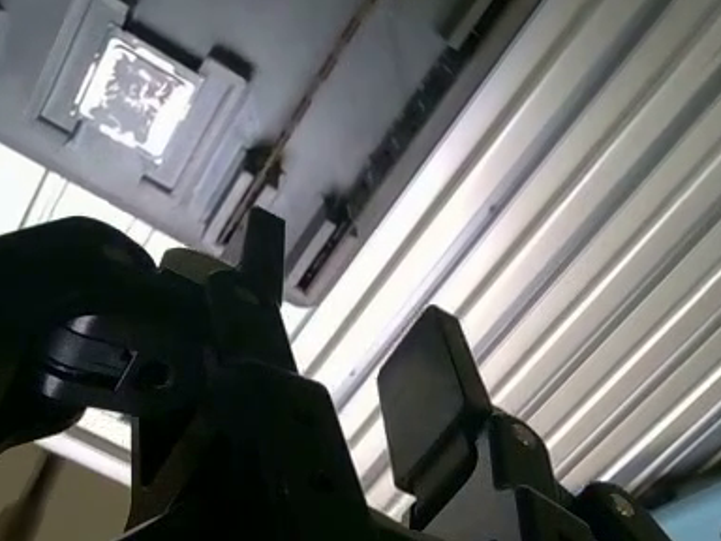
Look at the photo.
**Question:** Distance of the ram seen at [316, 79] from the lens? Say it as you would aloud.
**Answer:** Two hundred seventy-eight millimetres.

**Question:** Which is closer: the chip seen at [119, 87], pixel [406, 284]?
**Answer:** The chip seen at [119, 87].

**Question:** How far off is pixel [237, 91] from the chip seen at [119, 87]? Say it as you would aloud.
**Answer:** Forty-two millimetres.

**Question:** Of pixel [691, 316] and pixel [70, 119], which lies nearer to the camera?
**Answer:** Pixel [70, 119].

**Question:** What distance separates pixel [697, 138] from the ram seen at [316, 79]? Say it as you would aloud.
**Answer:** One hundred fifty-four millimetres.

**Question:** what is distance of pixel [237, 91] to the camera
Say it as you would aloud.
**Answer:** Two hundred seventy millimetres.

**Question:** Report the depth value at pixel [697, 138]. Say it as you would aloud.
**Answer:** Three hundred five millimetres.

